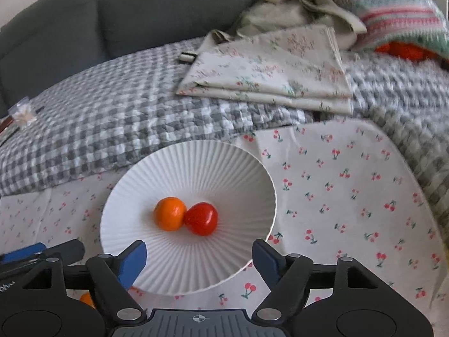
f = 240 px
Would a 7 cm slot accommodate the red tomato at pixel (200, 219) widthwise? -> yes
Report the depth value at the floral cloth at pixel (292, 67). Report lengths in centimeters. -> 39.3 cm
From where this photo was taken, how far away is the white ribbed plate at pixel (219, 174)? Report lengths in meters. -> 0.314 m
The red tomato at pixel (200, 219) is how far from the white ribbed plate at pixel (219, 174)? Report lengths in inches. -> 2.9 in
